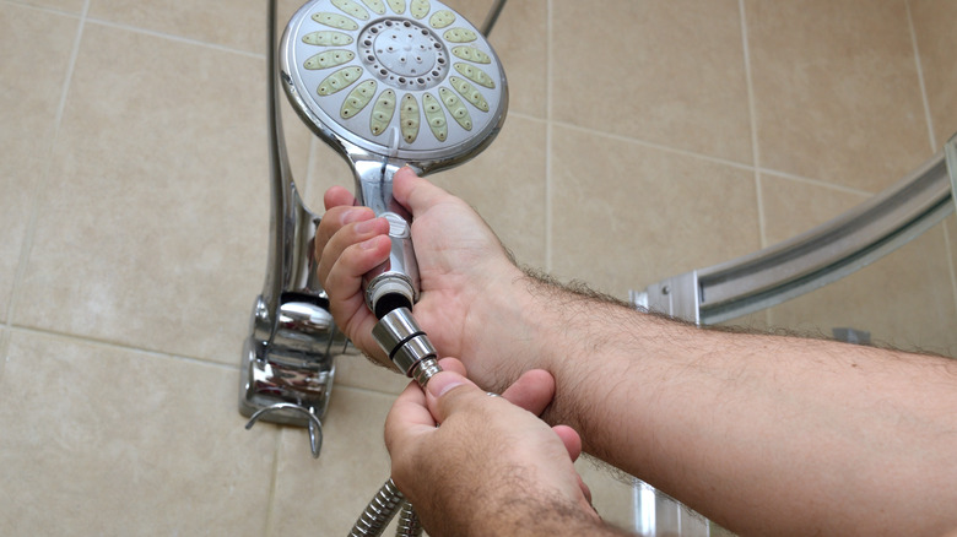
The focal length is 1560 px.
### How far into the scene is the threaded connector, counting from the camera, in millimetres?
Measured from the camera, the threaded connector is 916 mm away.

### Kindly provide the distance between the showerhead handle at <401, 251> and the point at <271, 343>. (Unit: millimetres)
The distance of the showerhead handle at <401, 251> from the point at <271, 343> is about 217 mm.

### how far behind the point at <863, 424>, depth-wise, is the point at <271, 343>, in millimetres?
Along the optical axis, the point at <271, 343> lies beyond the point at <863, 424> by 241 mm.

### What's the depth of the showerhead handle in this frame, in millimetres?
Looking through the camera, the showerhead handle is about 1008 mm away.

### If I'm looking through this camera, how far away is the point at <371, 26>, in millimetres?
From the viewpoint of this photo, the point at <371, 26> is 1069 mm away.

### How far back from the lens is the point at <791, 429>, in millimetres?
The point at <791, 429> is at a depth of 950 mm.

